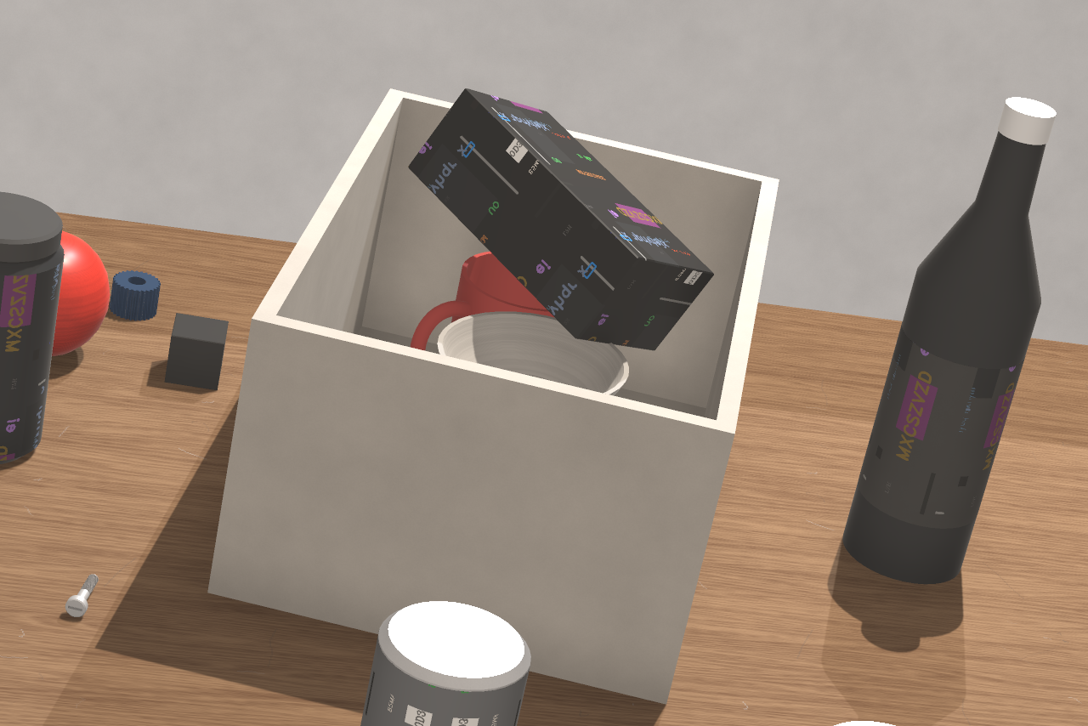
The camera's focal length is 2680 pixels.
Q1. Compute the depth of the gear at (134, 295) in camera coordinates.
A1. 175 centimeters

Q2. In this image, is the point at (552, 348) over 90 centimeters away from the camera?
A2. Yes

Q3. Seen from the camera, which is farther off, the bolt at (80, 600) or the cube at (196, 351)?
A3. The cube

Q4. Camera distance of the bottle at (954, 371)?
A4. 158 centimeters

